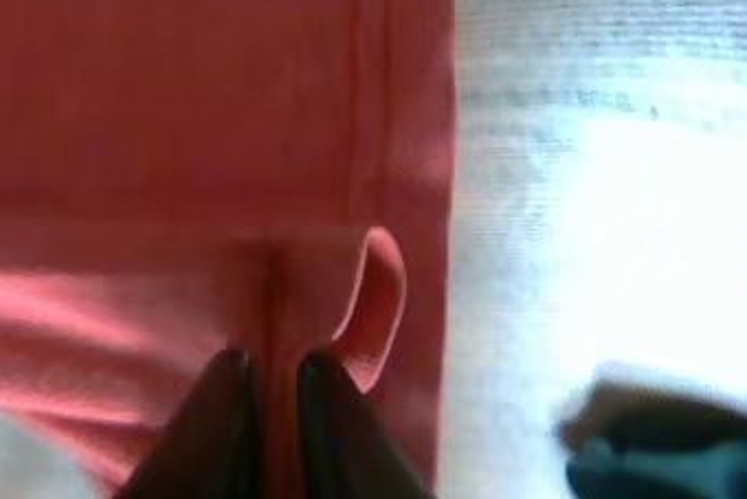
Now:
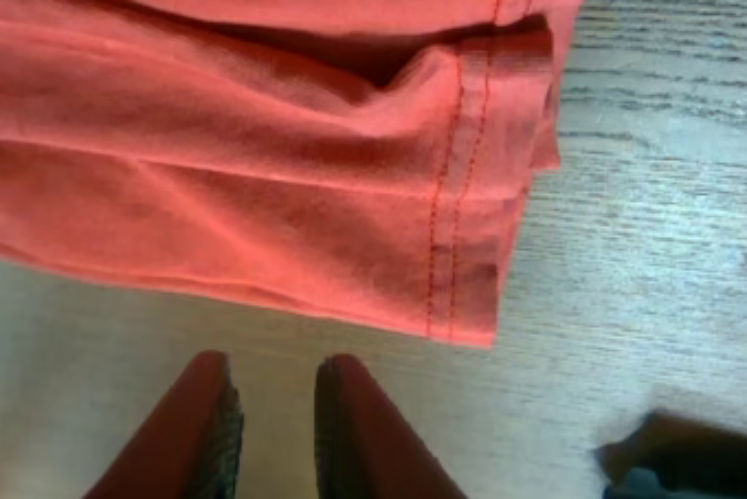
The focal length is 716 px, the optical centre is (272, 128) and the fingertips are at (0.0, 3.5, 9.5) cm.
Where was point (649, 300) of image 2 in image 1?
[572, 278]
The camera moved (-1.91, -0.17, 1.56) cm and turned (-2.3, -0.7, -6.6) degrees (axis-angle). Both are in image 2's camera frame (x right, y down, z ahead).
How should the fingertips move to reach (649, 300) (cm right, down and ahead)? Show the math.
Same point in image 1: (572, 278)
Lens distortion: small
Corrected for the turn = (572, 278) rotated by (2.3, 0.7, 6.6) degrees = (562, 283)
Disparity in x = 562 - 649 = -87 px
Pixels from centre = 562 - 272 = 290 px
Depth = (focal length * move right - pixels from centre * move ahead) / disparity = (716 * (-1.91) - 290 * 1.56) / (-87) = (-1367.56 - 452.4) / (-87) = -1819.96 / (-87) = 20.9 cm
Right of the camera = (x - centre x) * depth / focal length = (649 - 272) * 20.9 / 716 = 11.0 cm
Down from the camera = (y - centre y) * depth / focal length = (300 - 128) * 20.9 / 716 = 5.0 cm
From the fingertips = (right, down, depth) - fingertips = (11.0, 5.0, 20.9) - (0.0, 3.5, 9.5) = (11.0, 1.5, 11.4) cm
Between the fingers? no
